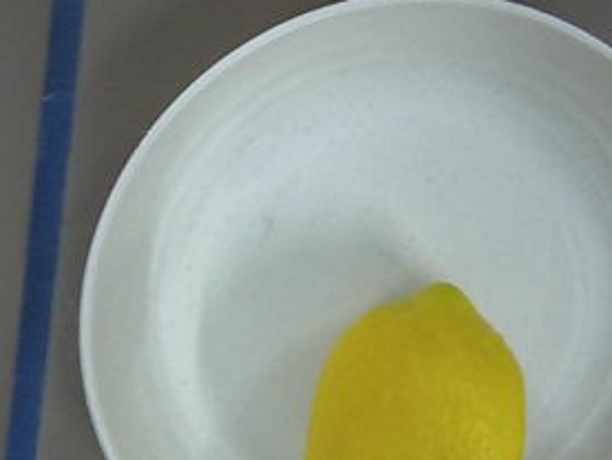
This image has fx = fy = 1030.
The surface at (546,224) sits 33 cm from the camera.
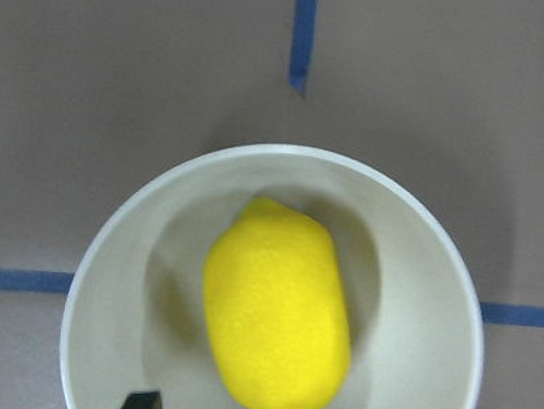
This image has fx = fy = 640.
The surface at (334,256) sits 29 cm from the camera.
